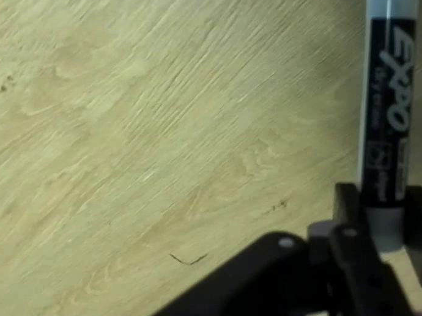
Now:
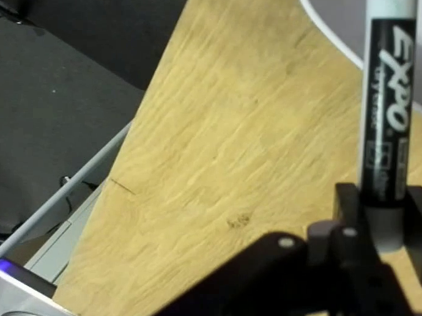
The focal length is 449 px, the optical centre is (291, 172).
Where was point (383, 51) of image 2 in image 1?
moved
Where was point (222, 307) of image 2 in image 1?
on the gripper
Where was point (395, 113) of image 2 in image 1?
moved
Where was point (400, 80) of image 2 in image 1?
moved
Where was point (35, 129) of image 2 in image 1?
out of view
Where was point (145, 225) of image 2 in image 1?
out of view
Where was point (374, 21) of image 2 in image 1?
moved
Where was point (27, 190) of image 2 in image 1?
out of view
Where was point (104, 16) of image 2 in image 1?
out of view
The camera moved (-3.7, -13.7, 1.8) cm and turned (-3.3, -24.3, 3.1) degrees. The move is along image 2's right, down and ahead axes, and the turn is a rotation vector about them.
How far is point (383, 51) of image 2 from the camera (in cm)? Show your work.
Match in image 1: it moved, so can't triangulate
Depth by eye ≈ 15.1 cm
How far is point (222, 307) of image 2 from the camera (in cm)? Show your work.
Match in image 1: it moves with the camera, so can't triangulate
Depth by eye ≈ 9.8 cm
